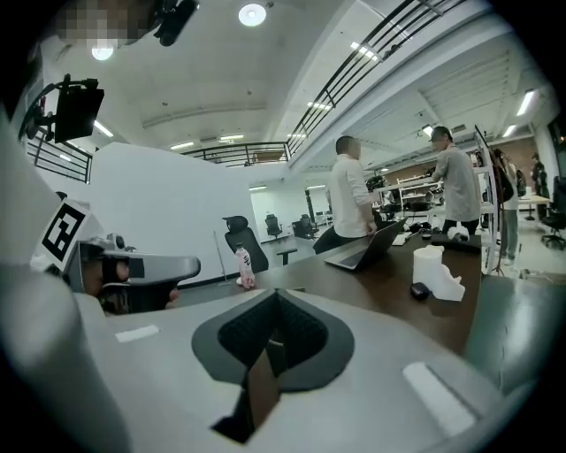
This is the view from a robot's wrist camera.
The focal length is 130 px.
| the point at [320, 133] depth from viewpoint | 2.47 m. |
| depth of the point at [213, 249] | 2.35 m. |
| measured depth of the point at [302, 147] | 3.26 m. |
